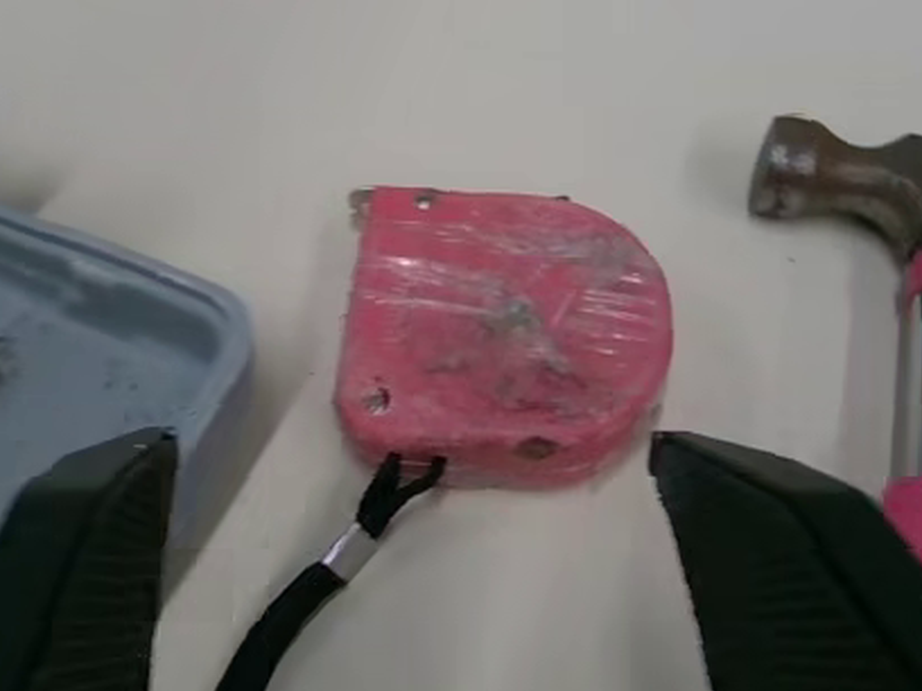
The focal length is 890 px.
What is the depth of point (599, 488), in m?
0.147
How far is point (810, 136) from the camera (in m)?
0.173
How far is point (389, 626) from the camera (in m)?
0.138
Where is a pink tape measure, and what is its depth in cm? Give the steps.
Pixel: (509, 317)
Edge pixels: (347, 328), (669, 355)
Apparent size = √((669 − 347)² + (355 − 328)²) = 323 px
Real size ≈ 5.5 cm
Distance from the camera = focal length × real size ÷ apparent size = 890 × 5.5 ÷ 323 = 15.2 cm
